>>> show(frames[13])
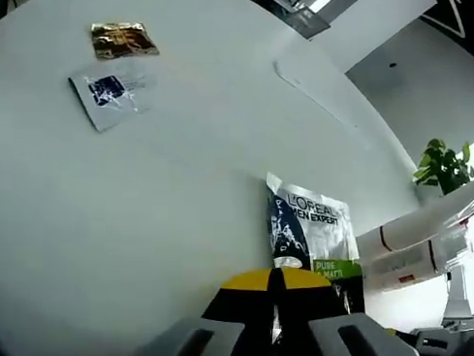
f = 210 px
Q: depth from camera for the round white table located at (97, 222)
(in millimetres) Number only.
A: 82
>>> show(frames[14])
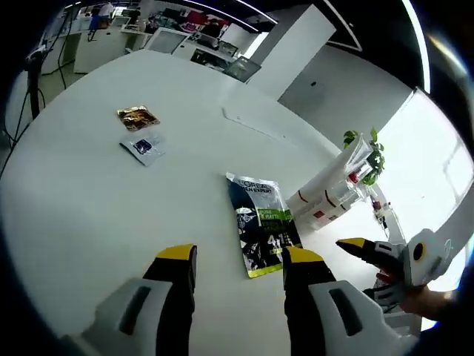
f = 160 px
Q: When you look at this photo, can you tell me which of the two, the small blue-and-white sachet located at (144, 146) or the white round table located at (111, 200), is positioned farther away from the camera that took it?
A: small blue-and-white sachet
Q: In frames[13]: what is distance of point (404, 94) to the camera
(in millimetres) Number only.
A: 1936
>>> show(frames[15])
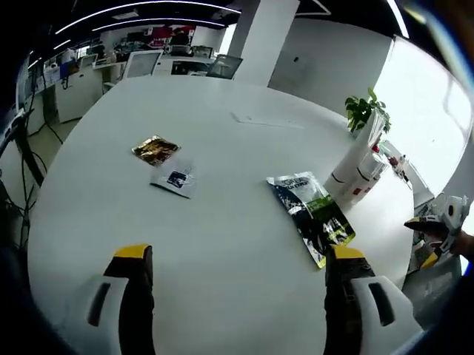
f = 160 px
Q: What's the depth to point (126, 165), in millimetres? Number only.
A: 190
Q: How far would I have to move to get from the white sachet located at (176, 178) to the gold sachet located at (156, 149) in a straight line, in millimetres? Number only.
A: 76
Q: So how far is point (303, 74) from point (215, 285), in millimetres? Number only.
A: 3392
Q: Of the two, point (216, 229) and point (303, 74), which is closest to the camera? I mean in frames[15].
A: point (216, 229)
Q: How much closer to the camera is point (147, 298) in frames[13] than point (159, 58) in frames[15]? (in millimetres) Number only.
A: 1022
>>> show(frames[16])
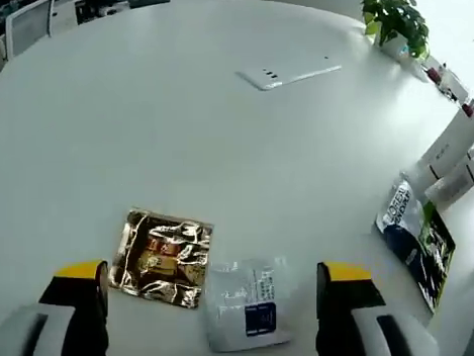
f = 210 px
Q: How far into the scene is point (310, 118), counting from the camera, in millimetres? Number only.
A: 239
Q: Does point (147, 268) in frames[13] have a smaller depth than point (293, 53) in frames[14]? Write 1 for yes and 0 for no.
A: 1
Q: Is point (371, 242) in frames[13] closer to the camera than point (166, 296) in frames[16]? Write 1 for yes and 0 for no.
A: 0
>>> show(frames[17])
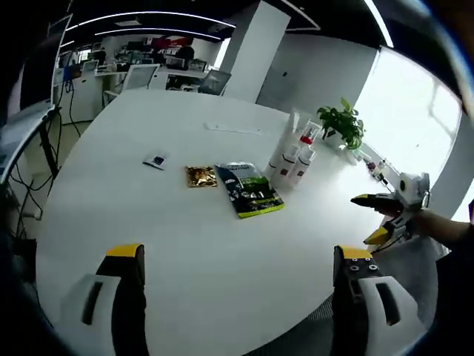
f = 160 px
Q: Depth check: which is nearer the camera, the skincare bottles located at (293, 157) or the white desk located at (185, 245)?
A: white desk
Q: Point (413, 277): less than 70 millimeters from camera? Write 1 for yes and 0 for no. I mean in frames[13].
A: 0
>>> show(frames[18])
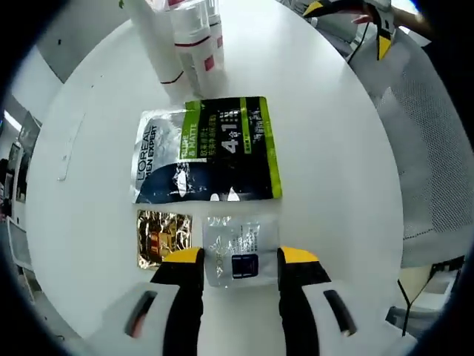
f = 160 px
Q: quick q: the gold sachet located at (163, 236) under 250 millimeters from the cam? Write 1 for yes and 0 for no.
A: 1
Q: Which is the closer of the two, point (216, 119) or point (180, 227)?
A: point (180, 227)
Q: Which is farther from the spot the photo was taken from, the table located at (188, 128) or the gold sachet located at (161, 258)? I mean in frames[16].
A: table
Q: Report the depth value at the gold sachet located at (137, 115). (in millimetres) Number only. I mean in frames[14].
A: 218
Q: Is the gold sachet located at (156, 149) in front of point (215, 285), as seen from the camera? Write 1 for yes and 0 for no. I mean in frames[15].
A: 0
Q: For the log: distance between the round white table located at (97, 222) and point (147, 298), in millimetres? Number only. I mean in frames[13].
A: 43
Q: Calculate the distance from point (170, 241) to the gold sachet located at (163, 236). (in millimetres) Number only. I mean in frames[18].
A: 9
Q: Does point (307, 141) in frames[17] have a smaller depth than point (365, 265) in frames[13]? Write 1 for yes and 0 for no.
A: 0
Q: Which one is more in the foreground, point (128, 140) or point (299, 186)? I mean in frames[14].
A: point (128, 140)
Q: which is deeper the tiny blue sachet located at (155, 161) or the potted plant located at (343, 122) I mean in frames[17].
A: potted plant
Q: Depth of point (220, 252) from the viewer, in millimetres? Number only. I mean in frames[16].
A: 142
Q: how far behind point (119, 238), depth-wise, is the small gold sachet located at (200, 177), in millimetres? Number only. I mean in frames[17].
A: 157
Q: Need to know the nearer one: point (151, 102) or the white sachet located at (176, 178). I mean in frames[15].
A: white sachet located at (176, 178)
